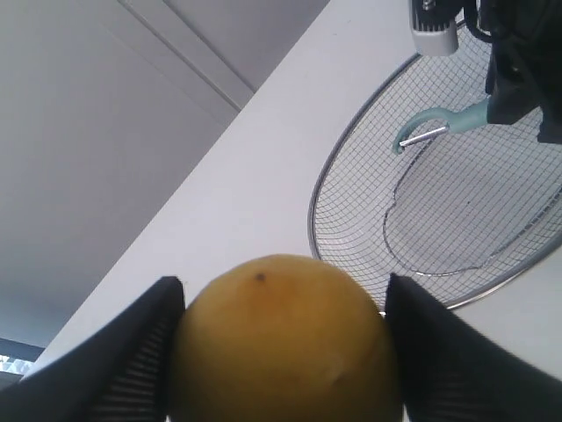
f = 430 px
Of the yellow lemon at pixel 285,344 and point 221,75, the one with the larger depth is point 221,75.
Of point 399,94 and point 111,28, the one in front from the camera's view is point 399,94.
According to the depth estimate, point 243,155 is 612 mm from the camera.
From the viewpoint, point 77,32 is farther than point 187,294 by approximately 304 mm.
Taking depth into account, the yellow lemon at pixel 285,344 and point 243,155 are 536 mm apart.
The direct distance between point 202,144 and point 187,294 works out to 613 mm.
